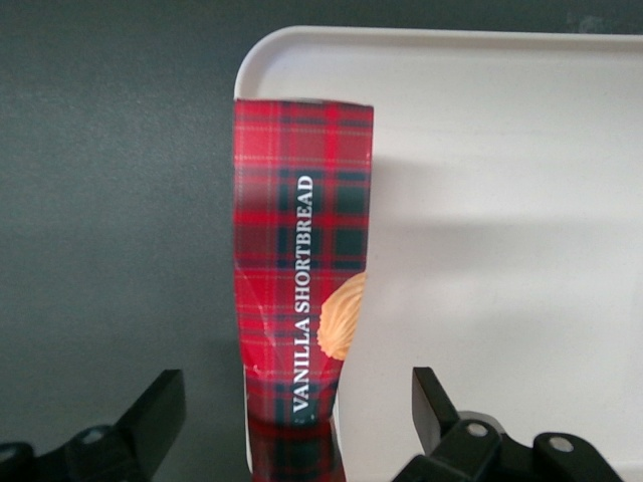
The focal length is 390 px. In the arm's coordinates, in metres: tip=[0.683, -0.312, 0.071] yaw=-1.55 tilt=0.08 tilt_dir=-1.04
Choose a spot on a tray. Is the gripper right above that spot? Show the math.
Tray: pixel (505, 238)
Where the gripper would land: (295, 370)
Error right in the picture ~ 0.122 m
Error up in the picture ~ 0.047 m
Picture right, in the arm's axes = (cos(yaw), sin(yaw)) = (cos(-1.55), sin(-1.55)) = (0.021, -1.000)
Picture up, in the arm's axes = (-sin(yaw), cos(yaw)) = (1.000, 0.021)
Move = error right * picture right + error up * picture up = 0.122 * (0.021, -1.000) + 0.047 * (1.000, 0.021) = (0.050, -0.121) m
Target = tip + move = (0.683, -0.312) + (0.050, -0.121) = (0.733, -0.433) m
Length of the move = sqrt(0.050**2 + (-0.121)**2) = 0.131 m
Lined up (within 0.02 m)? 0.131 >= 0.02, so no
